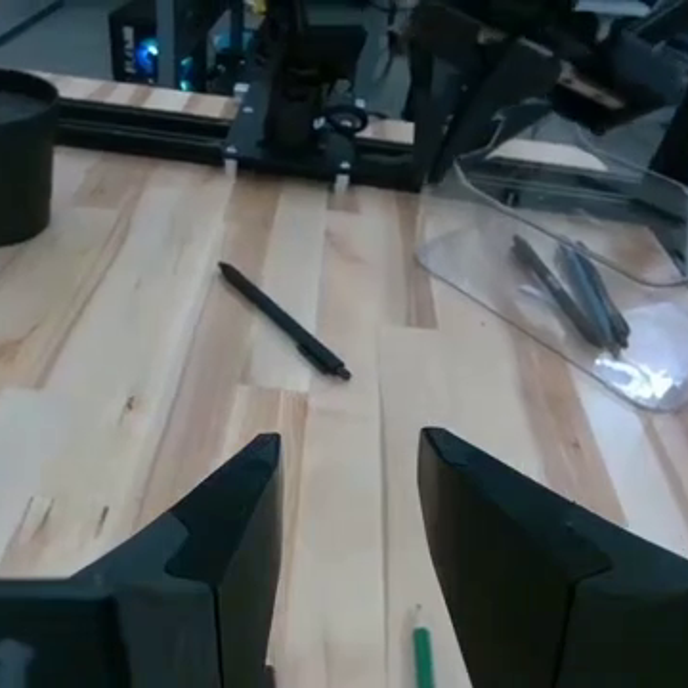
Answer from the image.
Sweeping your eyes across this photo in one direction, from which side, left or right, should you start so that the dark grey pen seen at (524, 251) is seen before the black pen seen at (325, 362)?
Right.
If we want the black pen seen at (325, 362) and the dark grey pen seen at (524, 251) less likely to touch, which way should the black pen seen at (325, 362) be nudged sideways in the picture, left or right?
Left.
